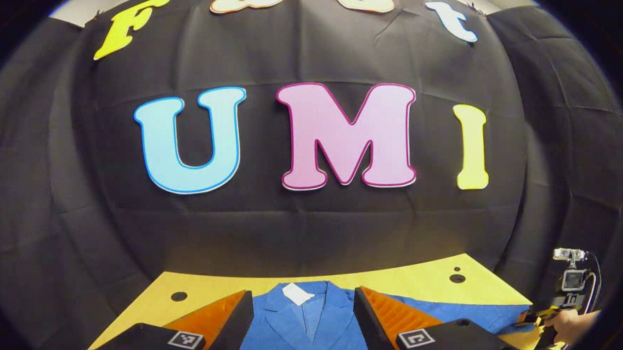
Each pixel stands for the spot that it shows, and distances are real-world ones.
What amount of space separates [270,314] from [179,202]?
16.91 inches

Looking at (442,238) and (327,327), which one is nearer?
(327,327)

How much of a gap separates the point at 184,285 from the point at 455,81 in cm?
108.6

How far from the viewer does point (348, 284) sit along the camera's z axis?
1.945 ft

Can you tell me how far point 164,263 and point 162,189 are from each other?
0.31m

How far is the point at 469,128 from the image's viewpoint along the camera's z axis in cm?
55.6

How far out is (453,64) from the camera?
19.23 inches

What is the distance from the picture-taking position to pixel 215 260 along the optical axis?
61.0 centimetres

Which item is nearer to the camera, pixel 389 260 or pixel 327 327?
pixel 327 327

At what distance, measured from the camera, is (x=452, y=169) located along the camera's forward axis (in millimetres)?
578

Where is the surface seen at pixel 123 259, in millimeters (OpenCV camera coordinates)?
(-702, 337, 565)

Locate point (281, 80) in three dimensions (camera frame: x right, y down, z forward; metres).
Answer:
(-0.072, -0.272, 0.522)

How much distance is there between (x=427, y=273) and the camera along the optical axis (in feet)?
2.03

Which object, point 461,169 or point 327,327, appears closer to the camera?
point 327,327

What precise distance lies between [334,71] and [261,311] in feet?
2.37

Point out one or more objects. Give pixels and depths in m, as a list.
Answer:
- yellow wooden worktop [203, 286]: 0.554 m
- small white neck label [298, 293]: 0.549 m

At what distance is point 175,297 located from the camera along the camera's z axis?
47.4 centimetres

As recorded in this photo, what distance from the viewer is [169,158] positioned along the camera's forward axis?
1.731ft
